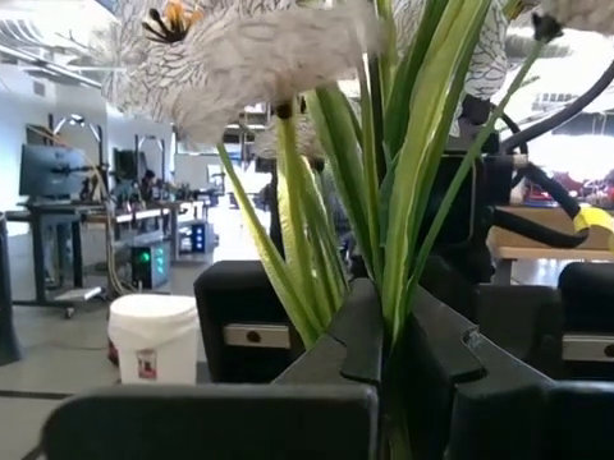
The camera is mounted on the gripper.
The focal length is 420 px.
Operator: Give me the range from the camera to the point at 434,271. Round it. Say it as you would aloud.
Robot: seventeen centimetres
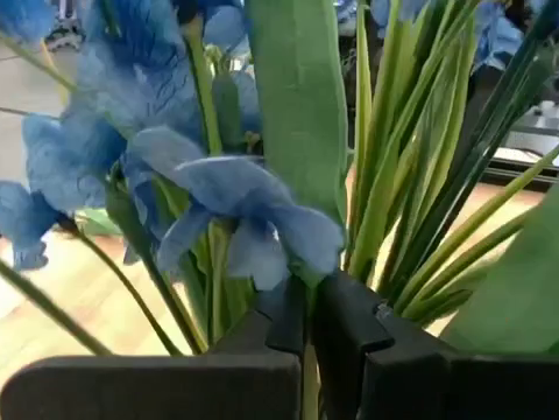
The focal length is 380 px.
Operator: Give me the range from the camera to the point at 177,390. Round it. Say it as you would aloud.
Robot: three centimetres
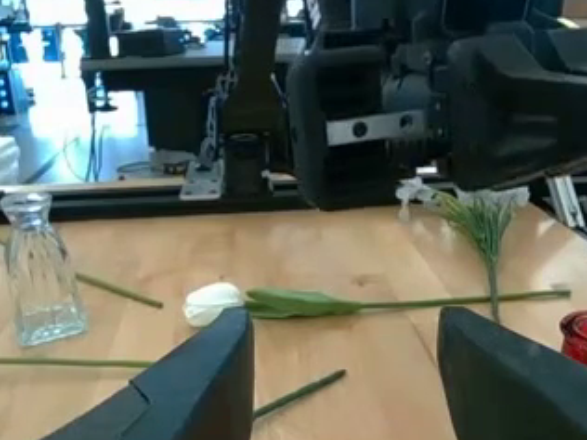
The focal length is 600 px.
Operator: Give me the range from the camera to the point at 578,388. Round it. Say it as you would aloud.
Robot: seven centimetres
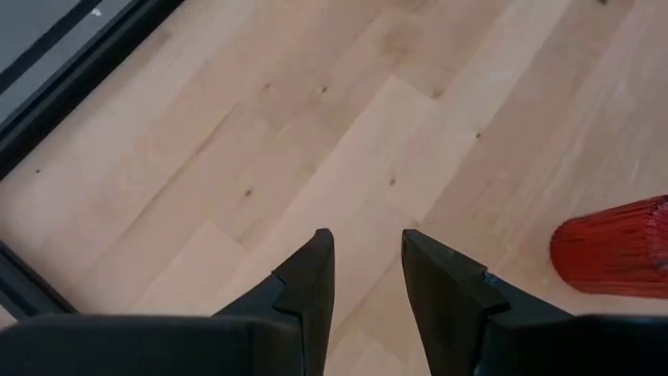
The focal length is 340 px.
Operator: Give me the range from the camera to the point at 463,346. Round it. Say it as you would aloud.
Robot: seven centimetres
